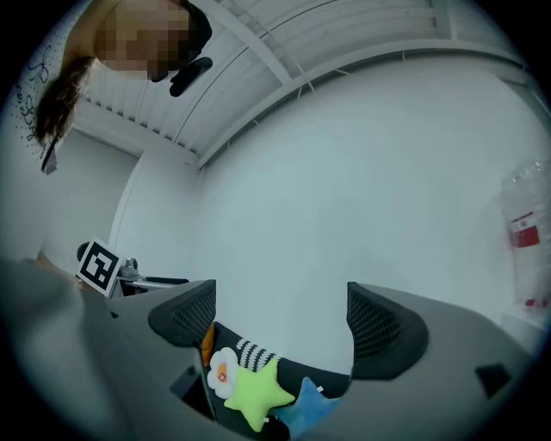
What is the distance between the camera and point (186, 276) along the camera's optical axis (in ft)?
4.84

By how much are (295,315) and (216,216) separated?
3.623ft

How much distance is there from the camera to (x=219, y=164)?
1.58m

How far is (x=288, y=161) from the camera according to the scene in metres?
0.84

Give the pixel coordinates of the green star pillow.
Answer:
(258, 387)

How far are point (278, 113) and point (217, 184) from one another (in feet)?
3.44

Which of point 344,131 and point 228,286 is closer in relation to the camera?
point 344,131

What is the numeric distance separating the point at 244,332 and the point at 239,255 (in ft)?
1.72

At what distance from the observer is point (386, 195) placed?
1.442 feet

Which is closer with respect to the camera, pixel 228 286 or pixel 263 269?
pixel 263 269

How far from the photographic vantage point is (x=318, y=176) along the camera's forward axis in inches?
26.50

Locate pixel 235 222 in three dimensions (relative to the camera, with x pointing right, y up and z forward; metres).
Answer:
(-0.330, -0.022, 1.016)

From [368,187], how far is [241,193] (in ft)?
3.01

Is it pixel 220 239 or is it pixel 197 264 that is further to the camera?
pixel 197 264

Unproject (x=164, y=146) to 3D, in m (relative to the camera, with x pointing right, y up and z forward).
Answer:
(-1.687, 1.097, 1.427)

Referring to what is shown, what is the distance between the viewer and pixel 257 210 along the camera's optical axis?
896mm

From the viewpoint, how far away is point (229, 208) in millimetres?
1125

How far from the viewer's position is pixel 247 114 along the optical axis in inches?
46.42
